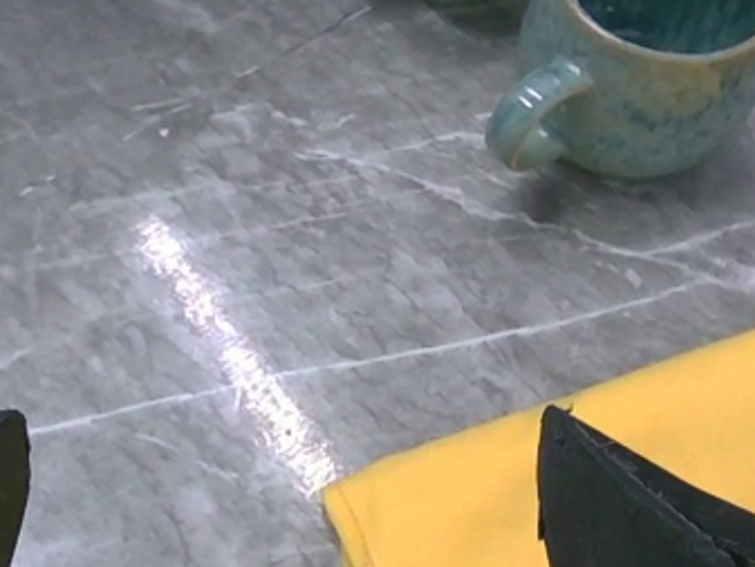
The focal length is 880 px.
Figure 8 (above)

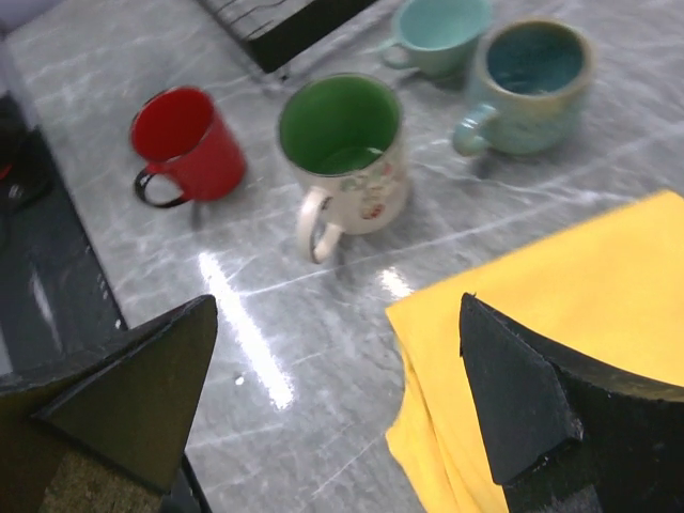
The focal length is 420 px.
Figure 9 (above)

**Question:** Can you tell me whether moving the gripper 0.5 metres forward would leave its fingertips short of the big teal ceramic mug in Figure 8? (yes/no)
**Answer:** no

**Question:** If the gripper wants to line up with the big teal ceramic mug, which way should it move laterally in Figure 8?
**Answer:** right

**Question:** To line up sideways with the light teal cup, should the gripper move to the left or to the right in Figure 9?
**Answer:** right

